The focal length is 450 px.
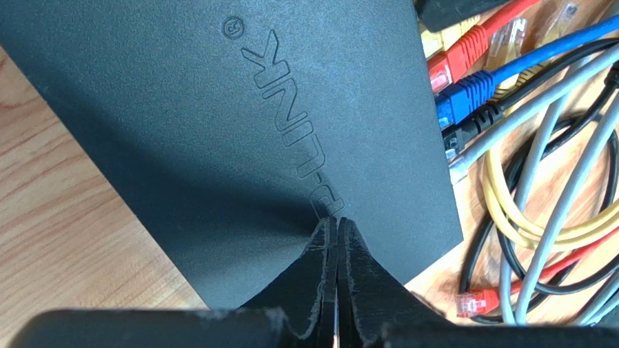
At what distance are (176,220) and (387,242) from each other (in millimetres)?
78

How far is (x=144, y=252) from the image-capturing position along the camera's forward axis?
154 millimetres

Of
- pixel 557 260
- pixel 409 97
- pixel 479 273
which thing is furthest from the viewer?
pixel 557 260

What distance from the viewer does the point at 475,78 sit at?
0.556 ft

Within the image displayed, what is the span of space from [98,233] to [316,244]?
0.074 metres

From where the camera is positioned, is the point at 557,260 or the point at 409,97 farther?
the point at 557,260

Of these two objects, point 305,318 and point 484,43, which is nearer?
point 305,318

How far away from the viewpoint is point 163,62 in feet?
0.360

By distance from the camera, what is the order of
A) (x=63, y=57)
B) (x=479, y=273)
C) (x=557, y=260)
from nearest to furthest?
(x=63, y=57) → (x=479, y=273) → (x=557, y=260)

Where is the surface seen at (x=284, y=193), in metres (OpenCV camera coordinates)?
(-0.007, 0.006, 0.139)

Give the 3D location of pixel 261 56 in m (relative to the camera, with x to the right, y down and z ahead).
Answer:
(-0.012, -0.031, 0.119)

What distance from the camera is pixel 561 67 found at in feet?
0.638

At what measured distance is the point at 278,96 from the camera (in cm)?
12.6

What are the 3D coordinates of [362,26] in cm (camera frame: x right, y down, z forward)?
(1.6, -4.3, 12.8)

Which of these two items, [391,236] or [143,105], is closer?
[143,105]

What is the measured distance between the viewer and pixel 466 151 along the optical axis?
0.182 m

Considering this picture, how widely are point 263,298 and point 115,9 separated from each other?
2.79 inches

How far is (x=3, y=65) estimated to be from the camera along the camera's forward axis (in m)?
0.116

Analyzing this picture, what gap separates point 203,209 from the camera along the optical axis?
130mm

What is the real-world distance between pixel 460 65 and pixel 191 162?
0.102m

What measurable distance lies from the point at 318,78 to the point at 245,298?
2.97 inches

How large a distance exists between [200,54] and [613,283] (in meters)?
0.393

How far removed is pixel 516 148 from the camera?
0.741ft
